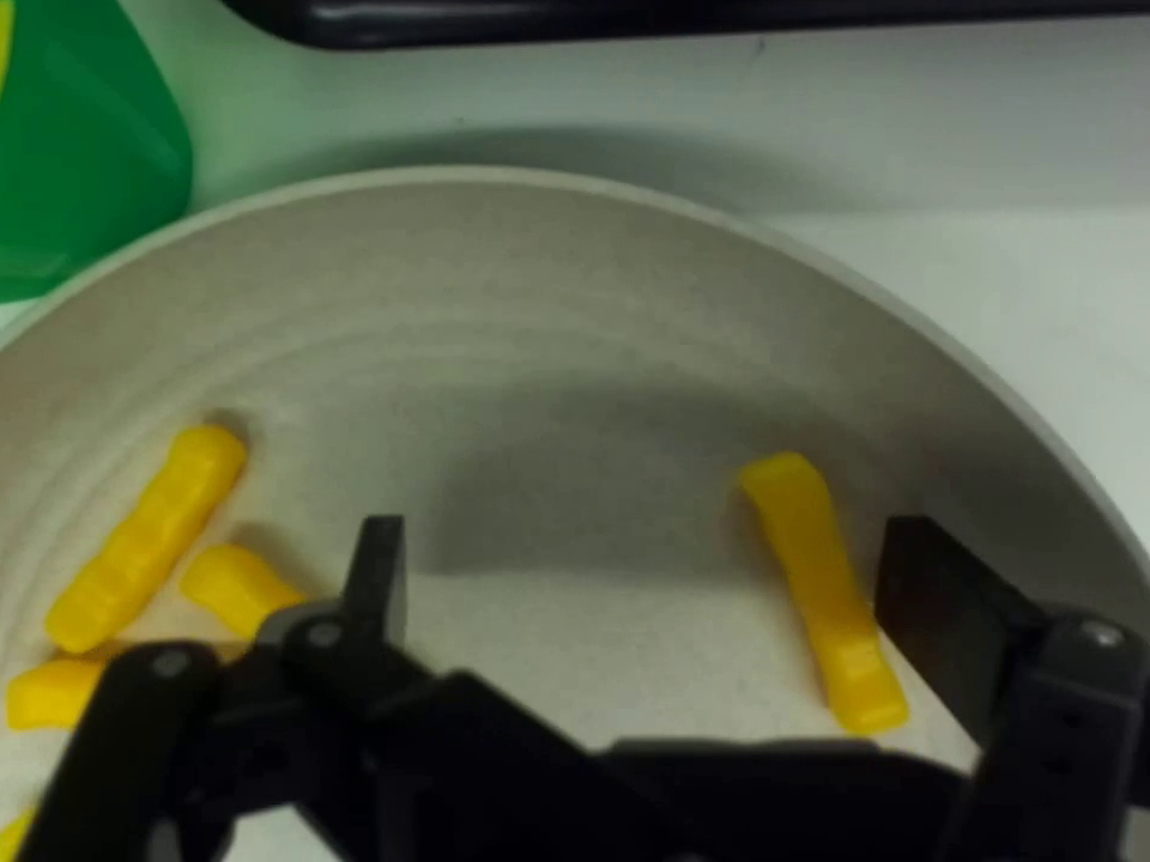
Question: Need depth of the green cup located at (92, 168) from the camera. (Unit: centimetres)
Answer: 13.5 centimetres

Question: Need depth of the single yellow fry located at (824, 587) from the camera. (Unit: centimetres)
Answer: 16.4 centimetres

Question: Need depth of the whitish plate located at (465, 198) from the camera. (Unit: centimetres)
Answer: 14.4 centimetres

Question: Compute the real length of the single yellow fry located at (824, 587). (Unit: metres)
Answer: 0.056 metres

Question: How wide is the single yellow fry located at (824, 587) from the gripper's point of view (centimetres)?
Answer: 1.2 centimetres

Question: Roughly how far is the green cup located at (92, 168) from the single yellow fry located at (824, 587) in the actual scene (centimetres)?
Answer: 14.5 centimetres

